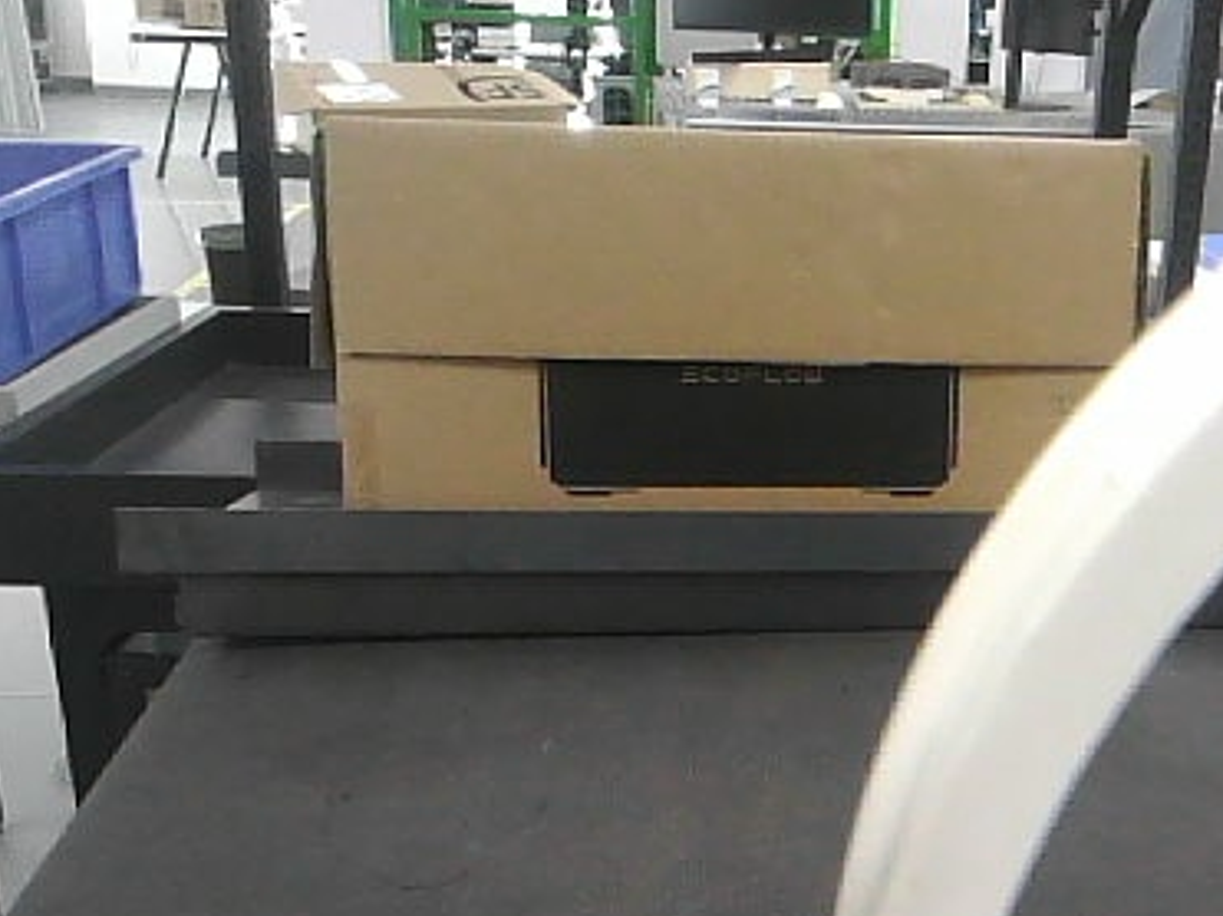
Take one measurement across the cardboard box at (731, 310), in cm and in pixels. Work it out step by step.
Physical span ≈ 21.3 cm
Endpoints: (728, 508), (734, 133)
Span in pixels = sqrt((734 - 728)^2 + (508 - 133)^2) = 375 px
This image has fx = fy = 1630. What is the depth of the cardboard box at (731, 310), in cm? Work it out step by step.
Distance from the camera = focal length * physical span / span in pixels = 1630 * 21.3 / 375 = 92.6 cm
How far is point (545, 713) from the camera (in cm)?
86.6
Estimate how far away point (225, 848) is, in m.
0.736
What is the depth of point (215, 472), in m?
1.375
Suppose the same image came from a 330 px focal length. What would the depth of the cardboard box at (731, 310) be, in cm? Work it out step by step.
Distance from the camera = focal length * physical span / span in pixels = 330 * 21.3 / 375 = 18.7 cm
